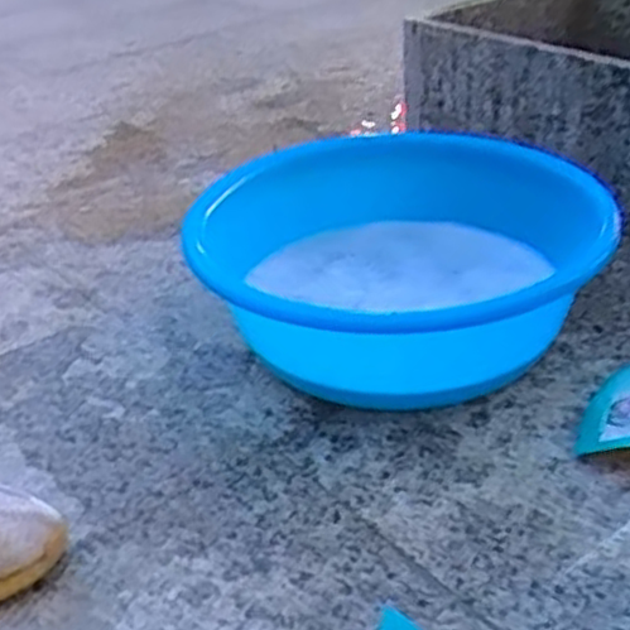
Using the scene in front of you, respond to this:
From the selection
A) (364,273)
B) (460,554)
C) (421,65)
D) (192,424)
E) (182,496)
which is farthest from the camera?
(421,65)

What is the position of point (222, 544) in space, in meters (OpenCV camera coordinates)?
(-0.067, 0.168, 0.651)

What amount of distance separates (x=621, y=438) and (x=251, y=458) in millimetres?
289

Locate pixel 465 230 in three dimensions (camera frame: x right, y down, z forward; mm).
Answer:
(157, -88, 943)

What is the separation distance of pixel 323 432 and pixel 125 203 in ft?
1.834

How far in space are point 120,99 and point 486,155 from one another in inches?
32.53

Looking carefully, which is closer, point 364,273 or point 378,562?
point 378,562

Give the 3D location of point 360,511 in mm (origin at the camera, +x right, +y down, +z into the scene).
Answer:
(34, 148, 669)

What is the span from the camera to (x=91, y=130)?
1426 mm

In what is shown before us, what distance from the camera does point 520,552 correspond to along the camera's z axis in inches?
24.46

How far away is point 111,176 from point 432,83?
0.454m

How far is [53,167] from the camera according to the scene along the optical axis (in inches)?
51.19

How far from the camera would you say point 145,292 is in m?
0.981

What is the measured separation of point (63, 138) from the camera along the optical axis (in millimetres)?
1382

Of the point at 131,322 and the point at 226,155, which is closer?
the point at 131,322

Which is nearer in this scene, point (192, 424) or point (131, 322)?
point (192, 424)

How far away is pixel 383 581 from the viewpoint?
60.9 cm

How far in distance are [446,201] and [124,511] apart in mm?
488

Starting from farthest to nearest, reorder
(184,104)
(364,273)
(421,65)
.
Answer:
(184,104)
(421,65)
(364,273)

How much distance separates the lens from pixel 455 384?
73.5 centimetres

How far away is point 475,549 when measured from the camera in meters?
0.626

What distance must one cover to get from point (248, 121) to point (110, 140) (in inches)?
8.32

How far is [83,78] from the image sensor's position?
1678 mm
